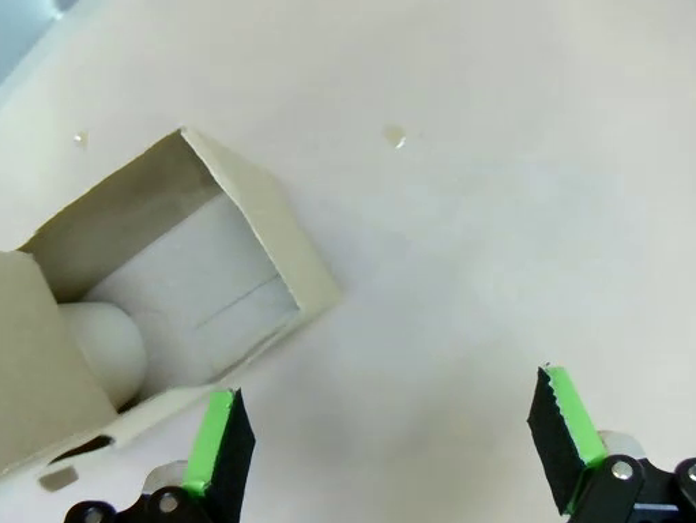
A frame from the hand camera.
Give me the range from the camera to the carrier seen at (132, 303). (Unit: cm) Looks like 27.1 centimetres.
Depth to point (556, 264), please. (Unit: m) About 0.237 metres.
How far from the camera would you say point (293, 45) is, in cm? About 26.3 centimetres from the camera.
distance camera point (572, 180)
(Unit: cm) Around 23.7 centimetres.
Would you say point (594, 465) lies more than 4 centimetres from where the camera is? yep
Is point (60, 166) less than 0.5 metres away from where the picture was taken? yep
